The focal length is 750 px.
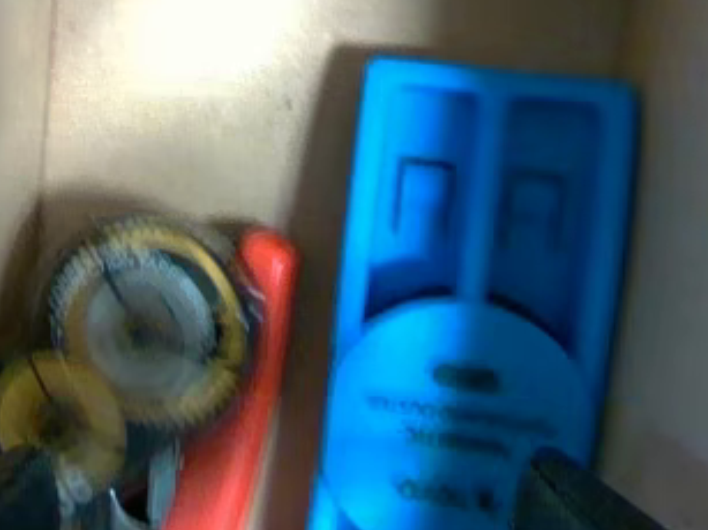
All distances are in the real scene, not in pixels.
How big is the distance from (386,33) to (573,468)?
0.11m

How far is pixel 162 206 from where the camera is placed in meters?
0.17

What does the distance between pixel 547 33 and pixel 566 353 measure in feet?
0.22

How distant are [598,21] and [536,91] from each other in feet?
0.10

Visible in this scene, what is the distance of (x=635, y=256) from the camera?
14.5cm

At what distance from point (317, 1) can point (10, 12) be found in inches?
2.65

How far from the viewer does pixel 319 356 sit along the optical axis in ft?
0.57

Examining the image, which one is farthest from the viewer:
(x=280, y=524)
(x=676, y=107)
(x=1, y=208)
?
(x=280, y=524)

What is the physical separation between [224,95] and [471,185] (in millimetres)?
61

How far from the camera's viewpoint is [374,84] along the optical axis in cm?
14.7

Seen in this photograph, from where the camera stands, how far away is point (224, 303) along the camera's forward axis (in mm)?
147

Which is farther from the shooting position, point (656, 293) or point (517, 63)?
point (517, 63)

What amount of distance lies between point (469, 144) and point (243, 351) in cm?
6.0

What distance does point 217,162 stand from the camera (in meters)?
0.17

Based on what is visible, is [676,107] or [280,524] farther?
[280,524]

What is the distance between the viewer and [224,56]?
0.17 m

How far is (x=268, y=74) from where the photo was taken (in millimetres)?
167

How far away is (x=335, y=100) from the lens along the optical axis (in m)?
0.17

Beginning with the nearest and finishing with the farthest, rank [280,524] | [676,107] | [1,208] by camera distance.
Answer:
[676,107]
[1,208]
[280,524]

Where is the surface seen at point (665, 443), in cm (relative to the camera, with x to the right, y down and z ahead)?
(4.8, 2.8, 12.4)

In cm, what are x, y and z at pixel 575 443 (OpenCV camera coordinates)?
(4.1, 3.3, 14.8)

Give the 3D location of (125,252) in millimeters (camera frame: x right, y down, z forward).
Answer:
(-45, -2, 143)

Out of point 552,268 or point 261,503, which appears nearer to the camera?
point 552,268
